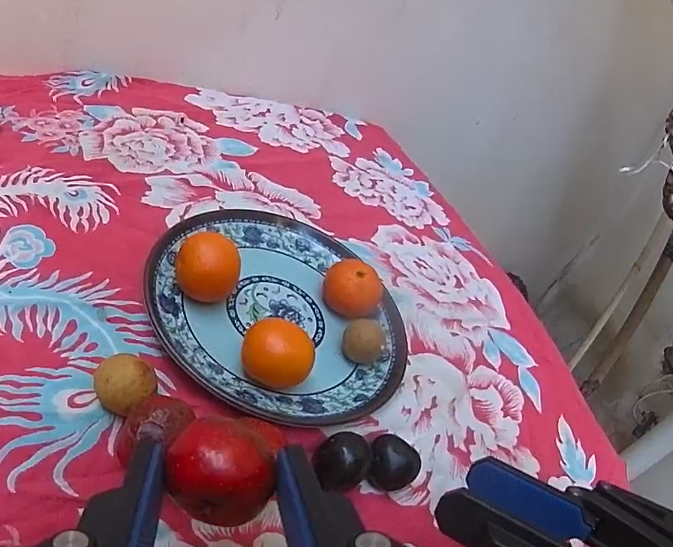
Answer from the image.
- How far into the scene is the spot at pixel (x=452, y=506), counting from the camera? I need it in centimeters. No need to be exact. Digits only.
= 14
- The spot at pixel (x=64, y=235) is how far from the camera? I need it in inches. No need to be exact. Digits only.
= 9
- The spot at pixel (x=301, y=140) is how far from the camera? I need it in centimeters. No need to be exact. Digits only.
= 46
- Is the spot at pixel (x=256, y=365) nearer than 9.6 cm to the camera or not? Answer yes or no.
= no
